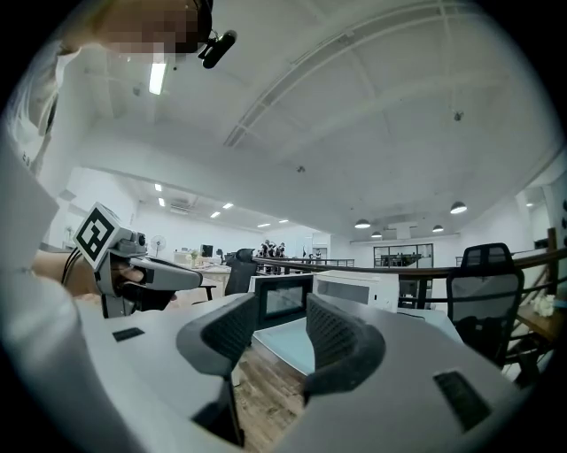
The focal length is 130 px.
Prompt: Give the depth of point (282,149) relative to the camera. In metres, please.
Response: Approximately 2.90 m.

Prompt: microwave door visible? Yes or no?
Response: Yes.

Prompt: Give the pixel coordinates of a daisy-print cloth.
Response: Not in this picture.

